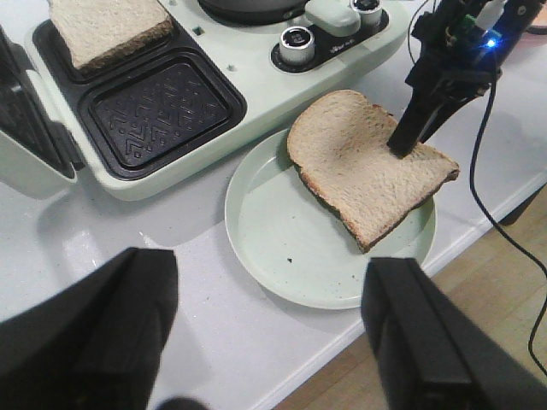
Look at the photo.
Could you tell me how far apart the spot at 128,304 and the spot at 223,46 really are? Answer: About 37.7 centimetres.
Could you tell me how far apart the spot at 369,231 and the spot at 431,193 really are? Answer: About 6.1 centimetres.
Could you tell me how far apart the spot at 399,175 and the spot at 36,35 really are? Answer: About 40.2 centimetres.
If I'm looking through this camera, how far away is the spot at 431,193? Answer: About 35.3 centimetres.
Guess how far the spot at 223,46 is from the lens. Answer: About 42.7 centimetres.
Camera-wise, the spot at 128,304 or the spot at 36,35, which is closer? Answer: The spot at 128,304.
